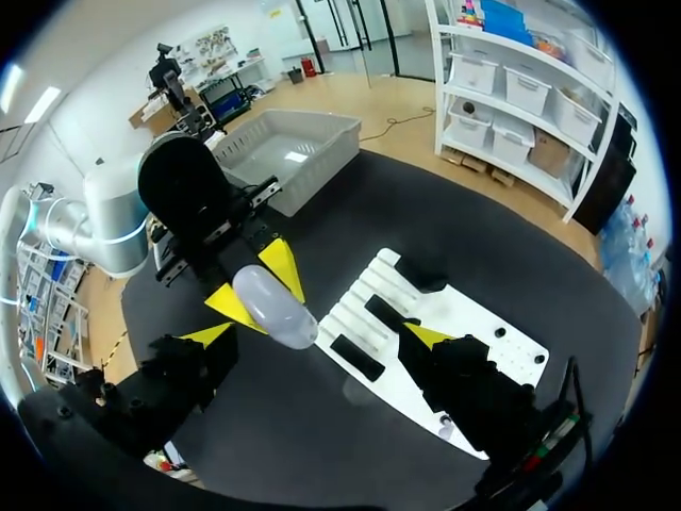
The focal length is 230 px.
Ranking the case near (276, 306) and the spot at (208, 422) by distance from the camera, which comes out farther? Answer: It's the spot at (208, 422).
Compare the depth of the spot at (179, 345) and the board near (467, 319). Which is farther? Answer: The board near (467, 319) is more distant.
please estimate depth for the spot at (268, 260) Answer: Roughly 6.0 in from the viewpoint.
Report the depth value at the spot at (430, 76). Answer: Somewhere near 87.9 in.
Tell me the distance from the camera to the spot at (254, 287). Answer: Around 4.1 in.
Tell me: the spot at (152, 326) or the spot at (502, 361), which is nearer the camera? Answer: The nearer one is the spot at (502, 361).
